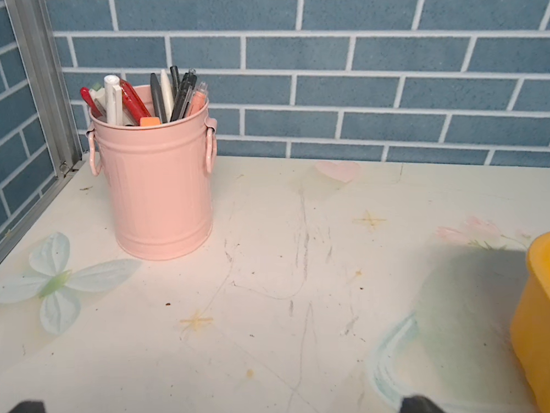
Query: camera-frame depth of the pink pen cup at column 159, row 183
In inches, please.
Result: 11.0
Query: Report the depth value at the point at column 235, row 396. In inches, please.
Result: 9.0
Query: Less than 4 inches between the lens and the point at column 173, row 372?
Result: No
